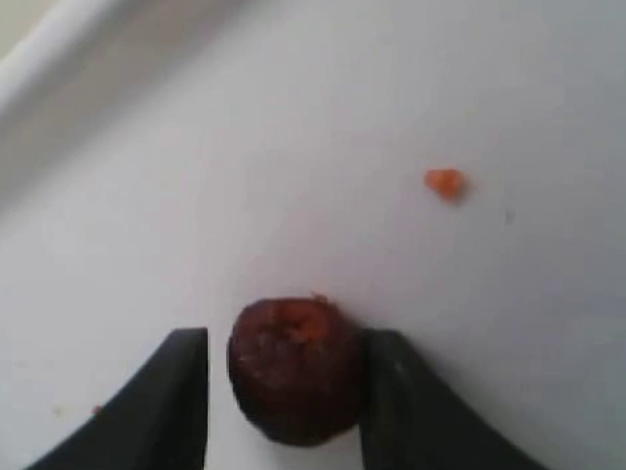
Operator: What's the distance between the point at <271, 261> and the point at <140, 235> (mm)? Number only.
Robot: 28
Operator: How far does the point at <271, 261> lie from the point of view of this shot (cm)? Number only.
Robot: 12.5
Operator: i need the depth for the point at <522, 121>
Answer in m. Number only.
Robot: 0.103
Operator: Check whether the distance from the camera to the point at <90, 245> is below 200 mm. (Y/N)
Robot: Y.
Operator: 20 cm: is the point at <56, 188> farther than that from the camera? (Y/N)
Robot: N.
